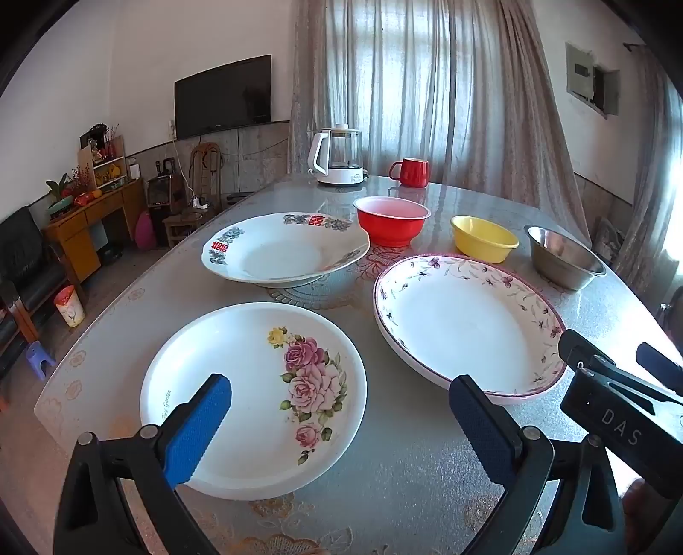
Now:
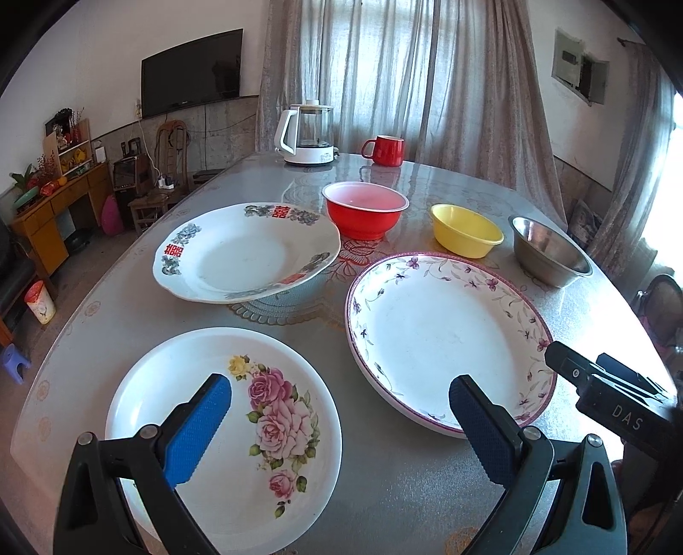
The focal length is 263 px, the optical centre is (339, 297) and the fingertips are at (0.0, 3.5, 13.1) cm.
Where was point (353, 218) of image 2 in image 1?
[381, 226]
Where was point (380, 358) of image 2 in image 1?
[404, 336]
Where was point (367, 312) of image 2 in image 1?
[393, 300]
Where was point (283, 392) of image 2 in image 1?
[315, 357]
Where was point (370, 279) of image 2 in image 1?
[396, 273]
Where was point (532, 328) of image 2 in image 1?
[545, 319]
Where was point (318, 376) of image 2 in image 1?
[350, 342]
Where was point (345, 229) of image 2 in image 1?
[374, 237]
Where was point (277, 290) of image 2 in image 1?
[313, 277]
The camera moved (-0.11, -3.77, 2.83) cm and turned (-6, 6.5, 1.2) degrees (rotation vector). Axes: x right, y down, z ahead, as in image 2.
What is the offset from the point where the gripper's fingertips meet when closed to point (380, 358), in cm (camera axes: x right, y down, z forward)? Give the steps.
Same point in image 1: (404, 336)
Lens distortion: small
Without the rotation = (404, 336) rotated by (6, -6.5, -1.2) degrees = (373, 307)
Shift in y = 307 - 358 = -51 px
Pixels from centre = 307 - 297 = 10 px
Depth = (focal length × move down - pixels from centre × move ahead) / shift = (263 × (-3.77) - 10 × 2.83) / (-51) = (-991.51 - 28.3) / (-51) = -1019.81 / (-51) = 20.0 cm
Right of the camera = (x - centre x) × depth / focal length = (380 - 339) × 20.0 / 263 = 3.1 cm
Down from the camera = (y - centre y) × depth / focal length = (358 - 297) × 20.0 / 263 = 4.6 cm
Offset = (right, down, depth) - fingertips = (3.1, 4.6, 20.0) - (0.0, 3.5, 13.1) = (3.1, 1.1, 6.9) cm
Would closing now pinch that exact spot? no
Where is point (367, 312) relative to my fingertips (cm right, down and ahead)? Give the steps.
Same point in image 1: (393, 300)
Lens distortion: small
Without the rotation = (393, 300) rotated by (6, -6.5, -1.2) degrees = (362, 272)
Shift in y = 272 - 312 = -40 px
Pixels from centre = 272 - 297 = -25 px
Depth = (focal length × move down - pixels from centre × move ahead) / shift = (263 × (-3.77) - (-25) × 2.83) / (-40) = (-991.51 - (-70.75)) / (-40) = -920.76 / (-40) = 23.0 cm
Right of the camera = (x - centre x) × depth / focal length = (367 - 339) × 23.0 / 263 = 2.4 cm
Down from the camera = (y - centre y) × depth / focal length = (312 - 297) × 23.0 / 263 = 1.3 cm
Offset = (right, down, depth) - fingertips = (2.4, 1.3, 23.0) - (0.0, 3.5, 13.1) = (2.4, -2.2, 9.9) cm
Would closing now pinch that exact spot? no
